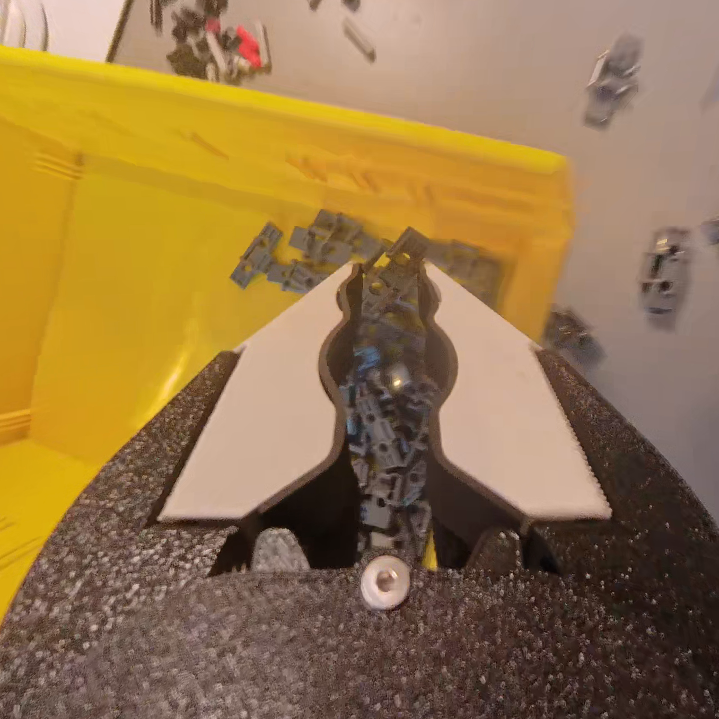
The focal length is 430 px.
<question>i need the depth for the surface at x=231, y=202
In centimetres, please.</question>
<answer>Roughly 23.8cm from the viewpoint.</answer>
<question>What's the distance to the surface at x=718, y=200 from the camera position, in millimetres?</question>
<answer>That's 171mm.</answer>
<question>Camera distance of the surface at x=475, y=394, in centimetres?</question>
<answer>The surface at x=475, y=394 sits about 8.4cm away.</answer>
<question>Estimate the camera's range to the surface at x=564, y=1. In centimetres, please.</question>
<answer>Depth: 17.6cm.</answer>
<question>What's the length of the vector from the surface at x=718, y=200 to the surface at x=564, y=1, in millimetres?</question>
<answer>Close to 118mm.</answer>
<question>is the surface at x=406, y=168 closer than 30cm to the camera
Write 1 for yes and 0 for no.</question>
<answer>1</answer>
